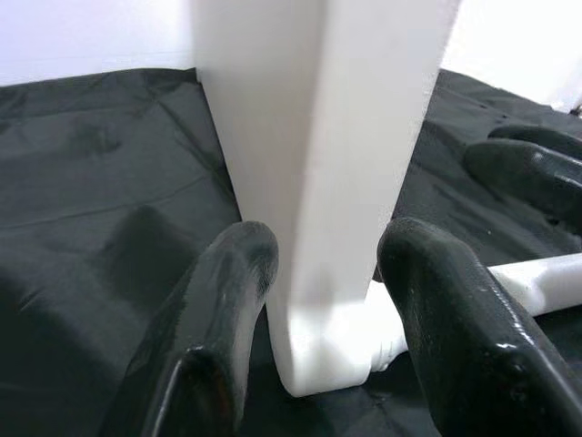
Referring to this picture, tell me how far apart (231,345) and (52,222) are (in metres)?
0.258

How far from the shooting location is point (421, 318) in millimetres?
76

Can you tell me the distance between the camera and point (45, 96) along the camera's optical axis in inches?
17.57

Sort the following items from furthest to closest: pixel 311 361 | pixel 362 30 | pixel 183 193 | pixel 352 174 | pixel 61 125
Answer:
pixel 61 125, pixel 183 193, pixel 311 361, pixel 352 174, pixel 362 30

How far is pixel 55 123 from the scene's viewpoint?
387 mm

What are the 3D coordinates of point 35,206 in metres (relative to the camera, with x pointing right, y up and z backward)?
(-0.196, 0.008, -0.274)

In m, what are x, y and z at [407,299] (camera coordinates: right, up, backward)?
(0.026, -0.019, -0.083)

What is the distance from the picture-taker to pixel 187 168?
0.330 metres

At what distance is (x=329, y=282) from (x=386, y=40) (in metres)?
0.094

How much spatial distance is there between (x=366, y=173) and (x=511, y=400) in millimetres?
80

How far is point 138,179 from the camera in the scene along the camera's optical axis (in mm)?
311

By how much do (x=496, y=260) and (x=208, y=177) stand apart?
24.0cm

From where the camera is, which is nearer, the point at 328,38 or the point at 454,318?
the point at 454,318

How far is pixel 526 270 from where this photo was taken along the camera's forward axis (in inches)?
8.83

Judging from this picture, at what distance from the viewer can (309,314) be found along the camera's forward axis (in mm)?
164

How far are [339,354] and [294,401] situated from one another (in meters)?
0.031

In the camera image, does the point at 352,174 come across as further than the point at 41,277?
No

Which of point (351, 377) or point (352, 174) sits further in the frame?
point (351, 377)

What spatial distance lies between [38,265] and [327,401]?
19.3 centimetres

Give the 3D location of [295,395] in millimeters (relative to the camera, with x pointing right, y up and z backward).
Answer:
(0, -82, -169)

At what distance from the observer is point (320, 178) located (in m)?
0.121

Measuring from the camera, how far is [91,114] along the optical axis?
41.2cm

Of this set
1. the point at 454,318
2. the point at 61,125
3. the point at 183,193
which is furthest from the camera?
the point at 61,125
